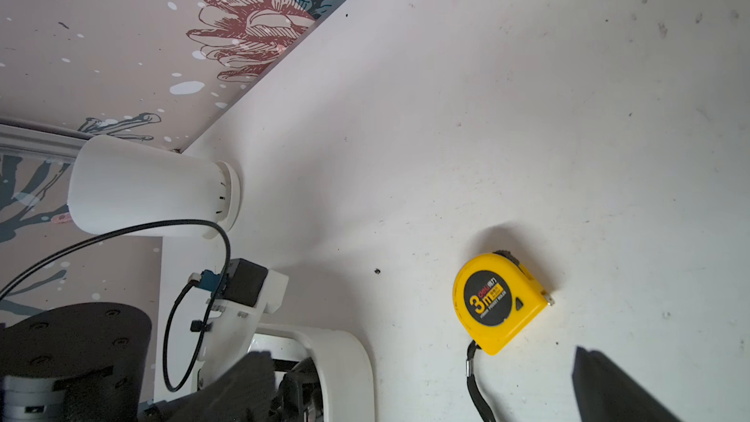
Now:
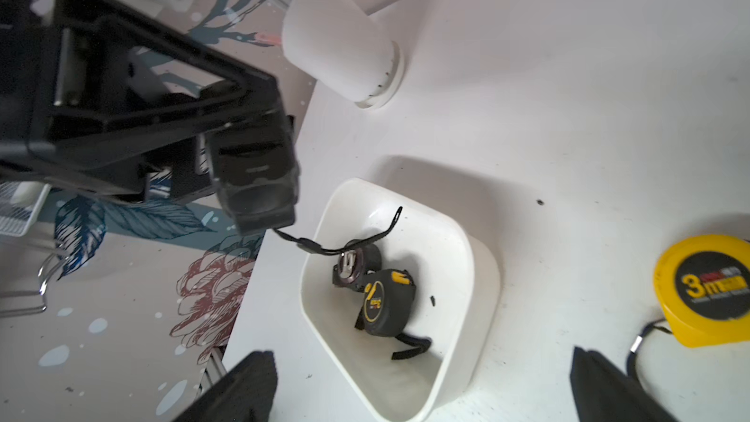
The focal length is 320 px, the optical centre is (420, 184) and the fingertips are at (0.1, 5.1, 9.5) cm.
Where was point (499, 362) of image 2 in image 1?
out of view
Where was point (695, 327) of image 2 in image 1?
[489, 337]
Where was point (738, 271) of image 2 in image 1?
[495, 280]
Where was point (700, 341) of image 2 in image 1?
[496, 347]
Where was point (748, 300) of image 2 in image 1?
[507, 300]
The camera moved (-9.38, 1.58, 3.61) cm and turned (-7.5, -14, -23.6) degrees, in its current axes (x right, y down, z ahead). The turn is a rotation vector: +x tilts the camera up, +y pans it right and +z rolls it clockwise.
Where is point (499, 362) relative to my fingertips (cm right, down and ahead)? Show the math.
Same point in image 1: out of view, so can't triangulate
Depth ~ 27.1 cm
Right of the camera ~ 6.7 cm
Down from the camera ~ 14.1 cm
Offset = (right, down, depth) - fingertips = (6.7, 14.1, 27.1) - (0.1, 5.1, 9.5) = (6.6, 9.0, 17.6) cm
Would the fingertips close on that exact spot? no
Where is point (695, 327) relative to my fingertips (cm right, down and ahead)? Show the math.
Same point in image 1: (489, 337)
Lens distortion: small
With the camera's turn undone = (489, 337) rotated by (7.5, 14, 23.6) degrees = (507, 327)
Shift in x = 507 - 695 = -188 px
Pixels from centre = 507 - 420 = 87 px
Depth = (focal length * move right - pixels from centre * move ahead) / shift = (320 * (-9.38) - 87 * 3.61) / (-188) = (-3001.6 - 314.07) / (-188) = -3315.67 / (-188) = 17.6 cm
Right of the camera ~ 15.2 cm
Down from the camera ~ 7.4 cm
Offset = (right, down, depth) - fingertips = (15.2, 7.4, 17.6) - (0.1, 5.1, 9.5) = (15.1, 2.3, 8.1) cm
Would the fingertips close on that exact spot? no
